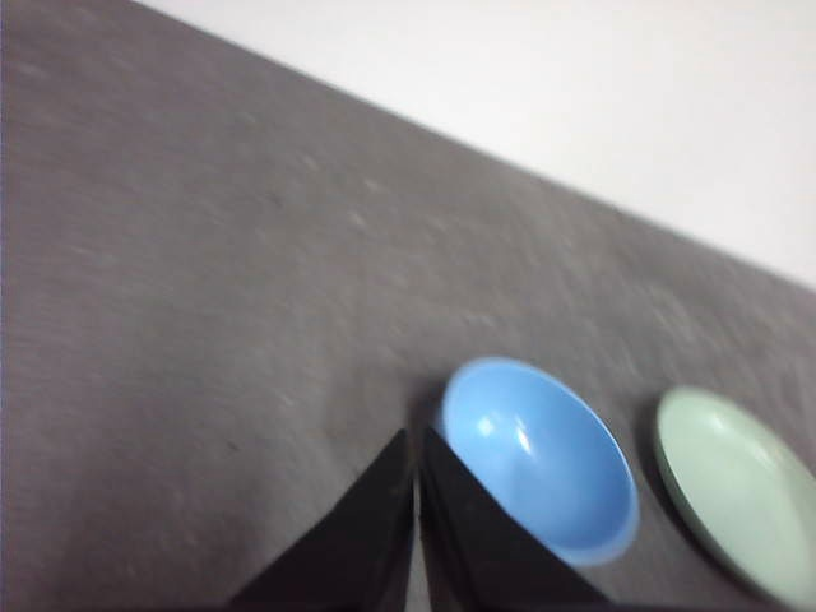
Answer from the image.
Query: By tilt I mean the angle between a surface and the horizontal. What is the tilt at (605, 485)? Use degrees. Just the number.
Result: 57
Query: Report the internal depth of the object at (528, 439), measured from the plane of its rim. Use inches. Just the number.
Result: 1.7
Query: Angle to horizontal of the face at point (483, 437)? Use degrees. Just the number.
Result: 20
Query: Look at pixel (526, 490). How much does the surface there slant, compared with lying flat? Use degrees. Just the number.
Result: 8
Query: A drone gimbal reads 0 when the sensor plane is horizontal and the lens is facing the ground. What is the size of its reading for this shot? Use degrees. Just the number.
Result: 53
